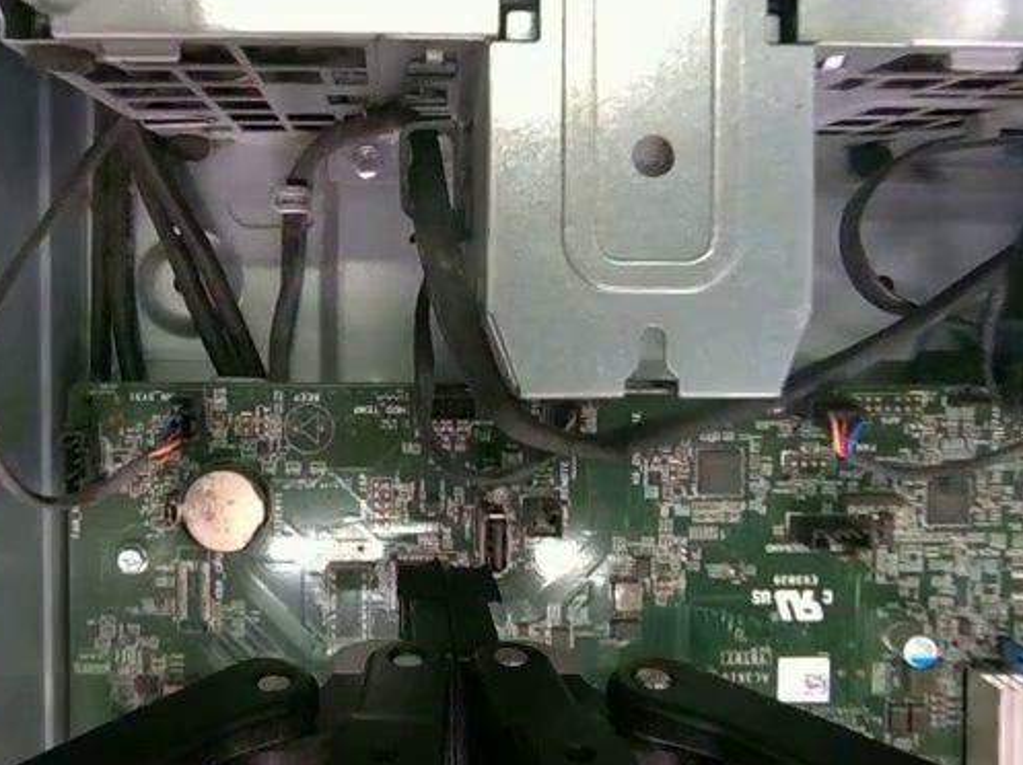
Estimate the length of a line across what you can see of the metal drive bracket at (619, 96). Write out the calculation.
Real size ~ 4.8 cm
Edge pixels: (490, 96), (812, 96)
Apparent size = 812 - 490 = 322 px
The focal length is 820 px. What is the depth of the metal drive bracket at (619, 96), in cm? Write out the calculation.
Distance from the camera = focal length * real size / apparent size = 820 * 4.8 / 322 = 12.2 cm
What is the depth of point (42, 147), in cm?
19.0
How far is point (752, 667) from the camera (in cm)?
20.5
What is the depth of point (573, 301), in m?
0.119
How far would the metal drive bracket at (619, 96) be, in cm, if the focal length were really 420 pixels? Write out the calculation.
Distance from the camera = focal length * real size / apparent size = 420 * 4.8 / 322 = 6.3 cm
